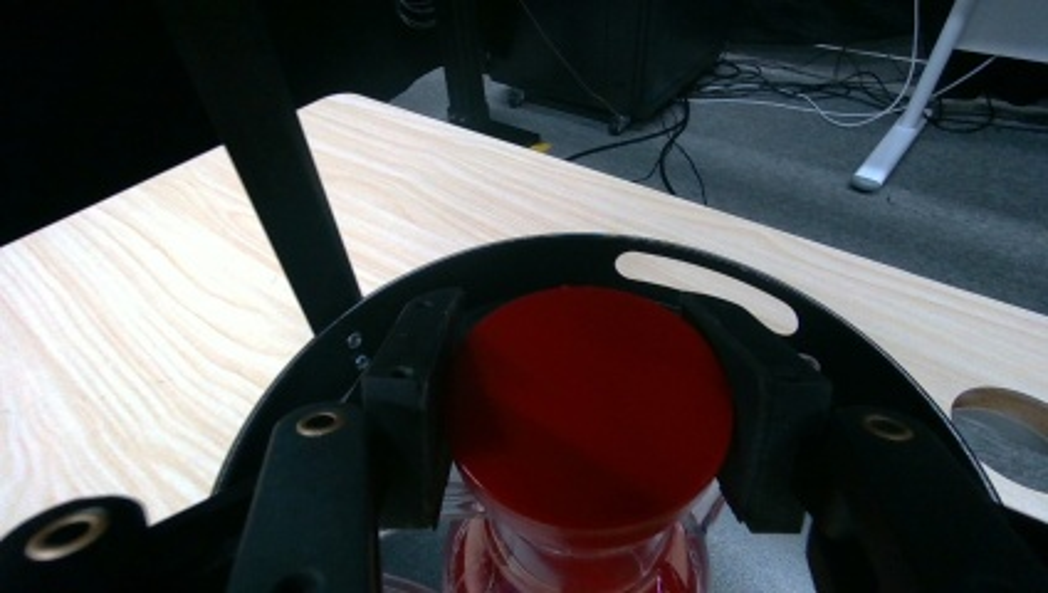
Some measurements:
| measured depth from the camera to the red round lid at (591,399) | 0.08 m |
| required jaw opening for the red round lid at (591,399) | 0.04 m |
